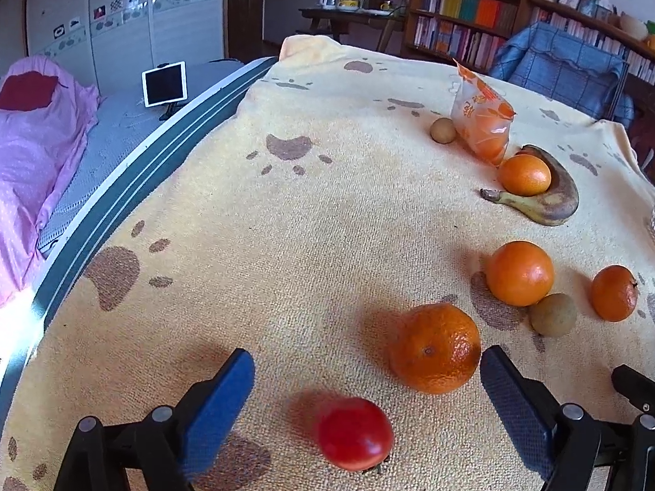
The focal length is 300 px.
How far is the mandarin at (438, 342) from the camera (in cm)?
12.4
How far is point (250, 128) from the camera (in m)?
0.241
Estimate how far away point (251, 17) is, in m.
3.509
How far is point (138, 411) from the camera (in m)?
0.099
